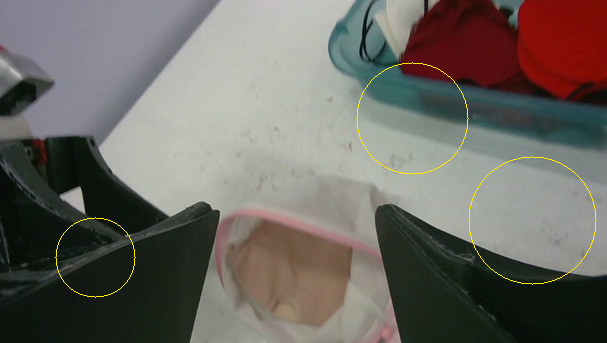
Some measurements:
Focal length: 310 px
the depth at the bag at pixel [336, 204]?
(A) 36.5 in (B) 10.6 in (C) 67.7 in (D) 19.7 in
(B)
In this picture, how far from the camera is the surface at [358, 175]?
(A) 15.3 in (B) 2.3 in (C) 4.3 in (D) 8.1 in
(A)
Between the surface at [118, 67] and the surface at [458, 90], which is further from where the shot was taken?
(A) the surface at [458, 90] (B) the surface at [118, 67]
(B)
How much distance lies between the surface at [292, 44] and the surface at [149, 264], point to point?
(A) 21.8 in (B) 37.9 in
(A)
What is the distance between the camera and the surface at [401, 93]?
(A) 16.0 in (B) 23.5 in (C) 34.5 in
(A)
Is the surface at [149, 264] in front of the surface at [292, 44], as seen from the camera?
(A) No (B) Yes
(B)
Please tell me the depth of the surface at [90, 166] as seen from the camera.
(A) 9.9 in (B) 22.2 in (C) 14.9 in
(A)
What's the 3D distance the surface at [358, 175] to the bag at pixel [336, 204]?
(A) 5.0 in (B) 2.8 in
(A)
